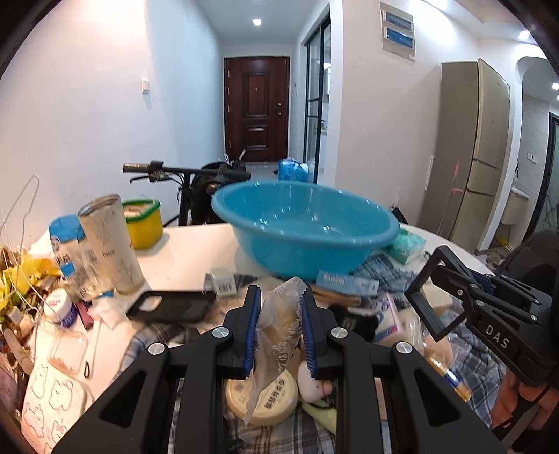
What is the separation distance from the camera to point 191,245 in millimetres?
448

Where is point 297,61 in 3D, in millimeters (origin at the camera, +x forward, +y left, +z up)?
(2557, -287, 2744)

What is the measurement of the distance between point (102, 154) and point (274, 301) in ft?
3.330

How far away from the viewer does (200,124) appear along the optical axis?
210.4 cm

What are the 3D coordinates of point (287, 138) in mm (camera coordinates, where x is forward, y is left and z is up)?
(3787, -147, 1845)

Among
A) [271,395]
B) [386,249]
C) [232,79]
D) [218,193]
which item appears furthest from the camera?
[232,79]

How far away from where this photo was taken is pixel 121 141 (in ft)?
2.553

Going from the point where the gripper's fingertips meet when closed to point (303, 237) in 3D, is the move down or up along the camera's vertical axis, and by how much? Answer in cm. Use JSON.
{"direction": "up", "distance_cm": 3.3}

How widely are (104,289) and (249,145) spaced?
3.959 m

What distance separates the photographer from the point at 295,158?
3483mm

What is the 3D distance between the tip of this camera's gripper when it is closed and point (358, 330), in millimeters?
130

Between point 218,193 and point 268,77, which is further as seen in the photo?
point 268,77

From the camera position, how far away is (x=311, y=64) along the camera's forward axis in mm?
2099

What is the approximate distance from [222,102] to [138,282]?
3.811 meters

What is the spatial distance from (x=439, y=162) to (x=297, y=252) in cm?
185.0

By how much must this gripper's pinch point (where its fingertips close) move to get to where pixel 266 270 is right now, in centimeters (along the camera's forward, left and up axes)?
(25.3, 2.2, -2.7)

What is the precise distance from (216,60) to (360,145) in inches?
106.39

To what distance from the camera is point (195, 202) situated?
3.592ft

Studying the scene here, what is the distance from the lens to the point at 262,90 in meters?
3.251

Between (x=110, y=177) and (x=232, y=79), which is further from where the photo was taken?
(x=232, y=79)

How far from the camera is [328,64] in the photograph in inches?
66.90

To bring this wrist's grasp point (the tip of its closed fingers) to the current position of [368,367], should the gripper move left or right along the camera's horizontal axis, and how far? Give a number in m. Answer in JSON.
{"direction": "right", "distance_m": 0.029}

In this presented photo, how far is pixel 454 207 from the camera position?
4.056ft

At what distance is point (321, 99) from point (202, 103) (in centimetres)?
136.5

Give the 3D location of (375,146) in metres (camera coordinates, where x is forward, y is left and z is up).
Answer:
(1.400, -0.720, 0.675)

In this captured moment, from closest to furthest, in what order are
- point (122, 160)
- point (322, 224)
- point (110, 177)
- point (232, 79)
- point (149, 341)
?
point (149, 341) < point (322, 224) < point (110, 177) < point (122, 160) < point (232, 79)

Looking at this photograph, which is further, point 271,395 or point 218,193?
point 218,193
